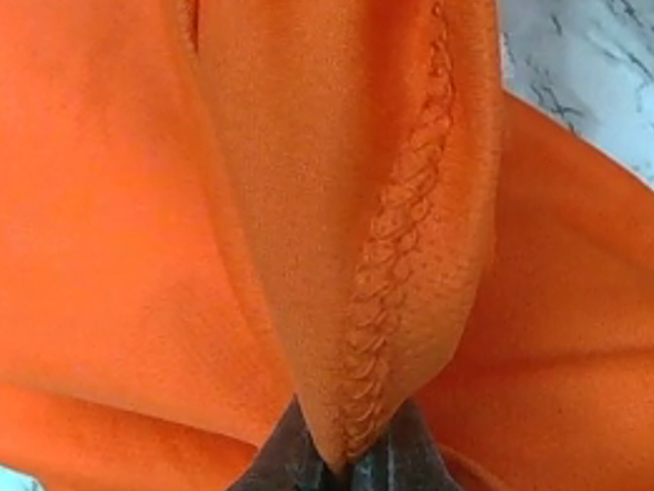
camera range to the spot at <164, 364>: 18.1cm
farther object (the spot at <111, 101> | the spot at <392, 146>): the spot at <111, 101>
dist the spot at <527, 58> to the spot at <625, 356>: 8.2cm
